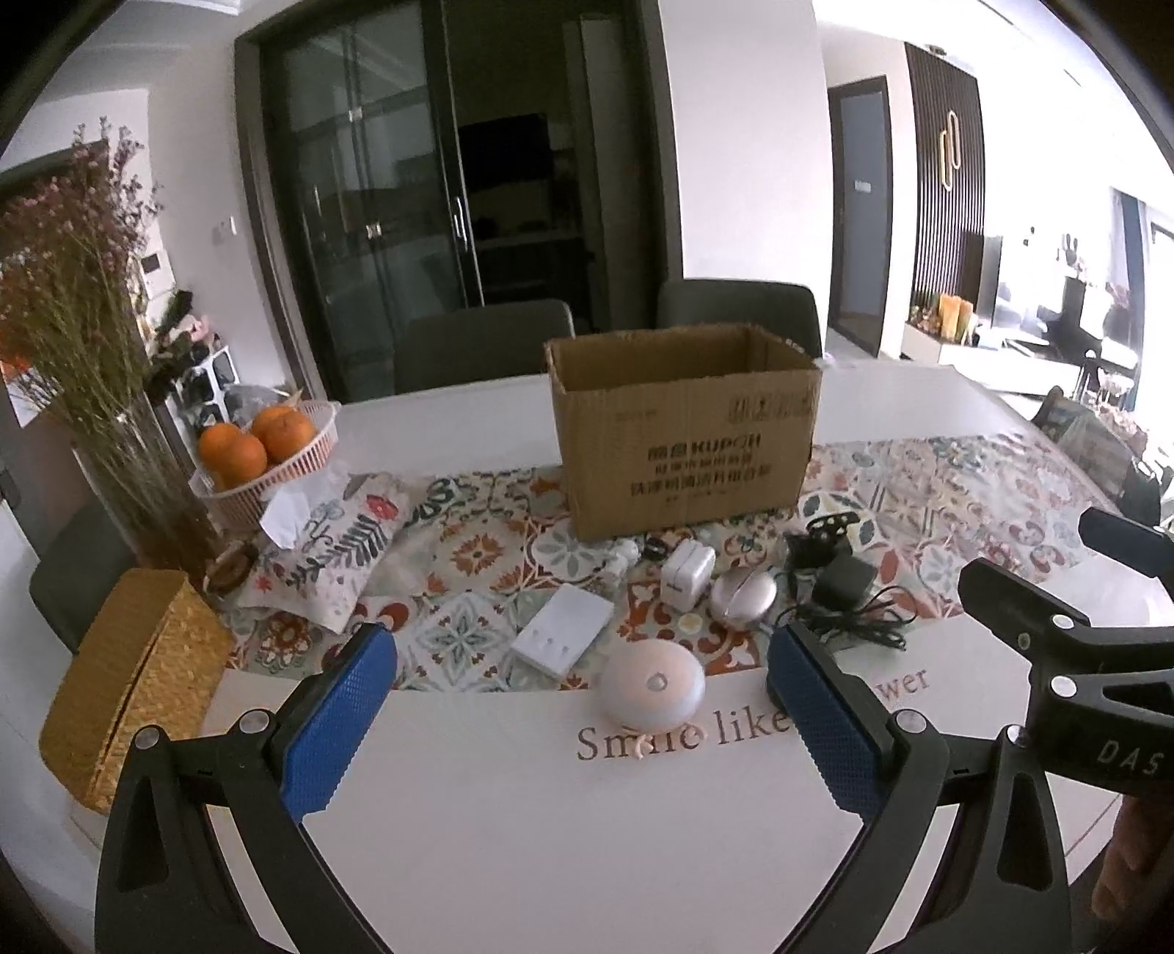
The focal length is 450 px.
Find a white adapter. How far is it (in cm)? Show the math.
Position in the image: (687, 571)
Edge pixels: (670, 605), (701, 542)
Apparent size = sqrt((701 - 670)^2 + (605 - 542)^2) = 70 px
Physical size ≈ 5.5 cm
Distance from the camera = focal length * physical size / apparent size = 450 * 5.5 / 70 = 35.4 cm
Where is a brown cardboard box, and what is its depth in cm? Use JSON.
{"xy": [679, 425], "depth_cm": 35.3}
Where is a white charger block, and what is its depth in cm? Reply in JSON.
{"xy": [572, 617], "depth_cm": 33.9}
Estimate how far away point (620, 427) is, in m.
0.35
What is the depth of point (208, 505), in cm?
45.9
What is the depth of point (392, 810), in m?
0.23
